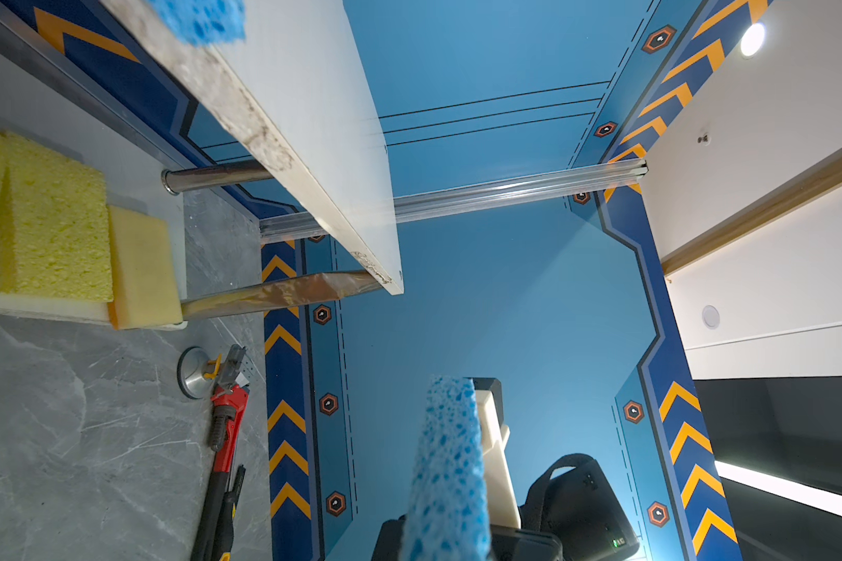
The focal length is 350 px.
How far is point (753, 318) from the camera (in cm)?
185.9
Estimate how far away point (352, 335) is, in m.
0.83
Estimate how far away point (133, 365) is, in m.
0.44
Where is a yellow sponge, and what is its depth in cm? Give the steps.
Position in the image: (52, 221)
Edges: (50, 296), (63, 156)
Apparent size = sqrt((63 - 50)^2 + (296 - 156)^2) = 141 px
True size: about 11.8 cm
Depth = focal length * true size / apparent size = 350 * 11.8 / 141 = 29.3 cm
